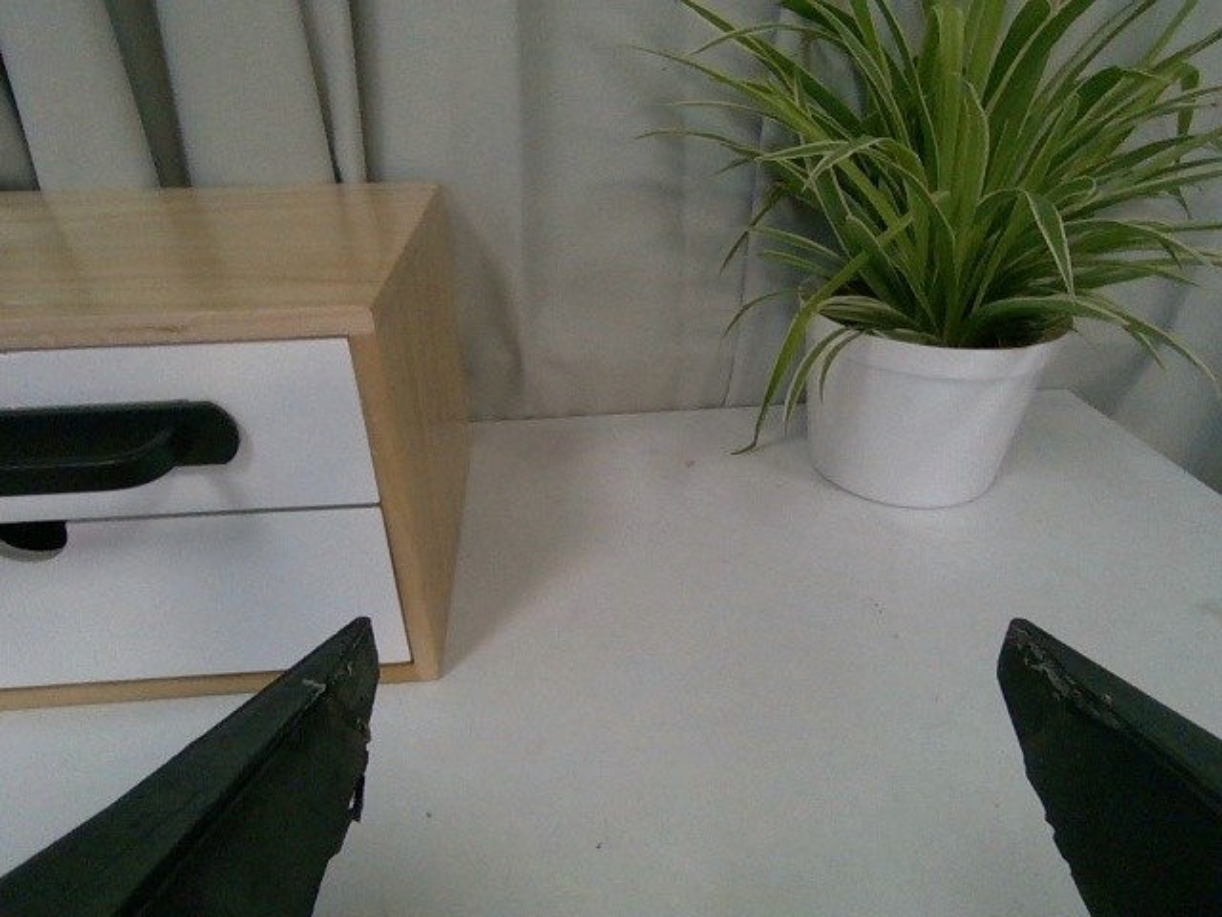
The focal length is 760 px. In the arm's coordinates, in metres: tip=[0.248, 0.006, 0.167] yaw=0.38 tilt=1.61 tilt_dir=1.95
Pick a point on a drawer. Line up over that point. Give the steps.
Drawer: pixel (180, 593)
Spot straight below the gripper: below the image
Offset right in the image ≈ -0.219 m
Offset up in the image ≈ 0.212 m
Image right, in the arm's axes = (cos(yaw), sin(yaw)) = (cos(0.38), sin(0.38)) = (0.929, 0.371)
Image up, in the arm's axes = (-sin(yaw), cos(yaw)) = (-0.371, 0.929)
Move = offset right · image right + offset up · image up = -0.219 · (0.929, 0.371) + 0.212 · (-0.371, 0.929) = (-0.282, 0.116) m
New position = tip + move = (0.248, 0.006) + (-0.282, 0.116) = (-0.034, 0.122) m
Length of the move = √((-0.282)² + 0.116²) = 0.305 m
Lined up to begin with (within 0.02 m)? 0.305 ≥ 0.02, so no
